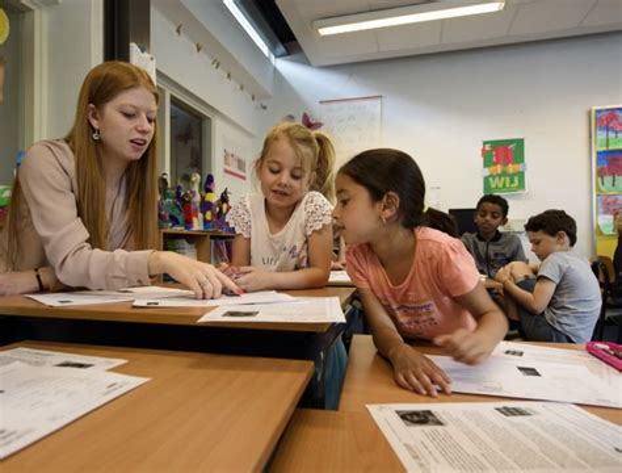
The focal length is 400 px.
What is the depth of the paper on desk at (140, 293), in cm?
96.2
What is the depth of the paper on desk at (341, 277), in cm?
160.9
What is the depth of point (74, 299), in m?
0.834
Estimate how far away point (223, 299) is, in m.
0.796
